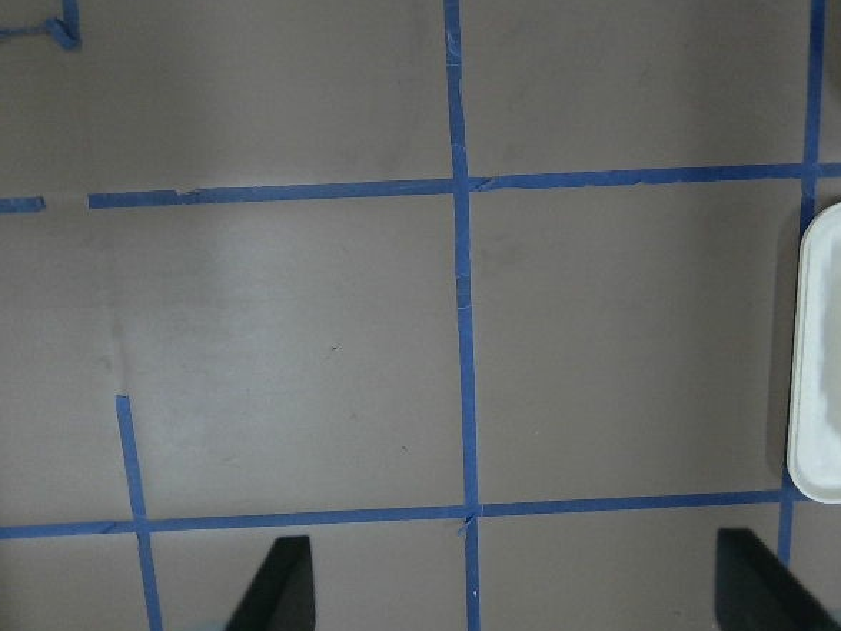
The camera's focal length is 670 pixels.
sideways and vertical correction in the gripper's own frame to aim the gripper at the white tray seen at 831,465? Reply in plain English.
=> Aligning the claw with the white tray seen at 831,465 in the end effector's frame takes 26.2 centimeters to the right and 9.6 centimeters down.
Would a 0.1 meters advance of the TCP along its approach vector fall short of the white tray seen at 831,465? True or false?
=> true
